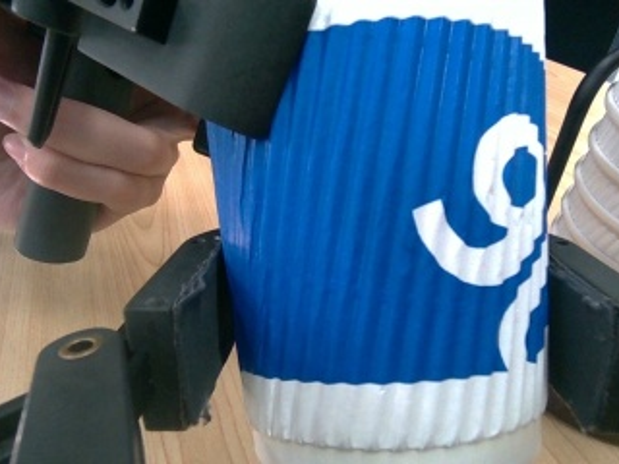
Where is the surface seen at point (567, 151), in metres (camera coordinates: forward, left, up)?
(0.151, -0.097, 0.030)

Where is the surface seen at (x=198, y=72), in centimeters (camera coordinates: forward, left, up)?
(6.1, 1.6, 2.3)

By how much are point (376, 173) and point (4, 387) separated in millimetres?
218

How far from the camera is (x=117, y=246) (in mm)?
270

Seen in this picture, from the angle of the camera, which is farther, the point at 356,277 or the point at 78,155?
the point at 78,155

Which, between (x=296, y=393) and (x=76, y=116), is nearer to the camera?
(x=296, y=393)

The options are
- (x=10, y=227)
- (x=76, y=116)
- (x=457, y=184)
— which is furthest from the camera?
(x=10, y=227)

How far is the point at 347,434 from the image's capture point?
6.3cm

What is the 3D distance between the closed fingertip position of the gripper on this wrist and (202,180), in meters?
0.237

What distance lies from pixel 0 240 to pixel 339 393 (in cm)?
29.6

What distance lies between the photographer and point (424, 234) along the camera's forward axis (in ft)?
0.196

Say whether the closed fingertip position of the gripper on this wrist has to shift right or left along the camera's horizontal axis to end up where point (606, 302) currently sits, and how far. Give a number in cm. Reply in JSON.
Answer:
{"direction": "right", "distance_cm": 3.2}

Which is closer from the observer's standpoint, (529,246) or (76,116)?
(529,246)

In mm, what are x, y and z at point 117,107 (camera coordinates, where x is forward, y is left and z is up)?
(160, 71, 46)

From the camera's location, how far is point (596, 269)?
0.244ft

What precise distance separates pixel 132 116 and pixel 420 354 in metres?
0.153

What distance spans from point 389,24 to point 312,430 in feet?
0.197

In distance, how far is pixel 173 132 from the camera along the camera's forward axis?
171 mm

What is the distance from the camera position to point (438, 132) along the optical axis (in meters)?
0.057

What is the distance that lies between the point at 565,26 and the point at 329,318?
1592 millimetres

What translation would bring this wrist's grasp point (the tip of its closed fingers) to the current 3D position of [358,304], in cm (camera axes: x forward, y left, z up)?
(-5.0, 0.9, -0.4)

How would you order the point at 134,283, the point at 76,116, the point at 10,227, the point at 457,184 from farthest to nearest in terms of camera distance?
the point at 134,283, the point at 10,227, the point at 76,116, the point at 457,184

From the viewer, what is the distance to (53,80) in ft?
0.318

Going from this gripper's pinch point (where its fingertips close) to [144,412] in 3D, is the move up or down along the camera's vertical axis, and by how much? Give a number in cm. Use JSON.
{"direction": "down", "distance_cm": 2.3}

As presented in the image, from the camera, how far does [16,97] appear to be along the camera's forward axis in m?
0.132

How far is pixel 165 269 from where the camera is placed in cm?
7.7

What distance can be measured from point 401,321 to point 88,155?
0.129 metres
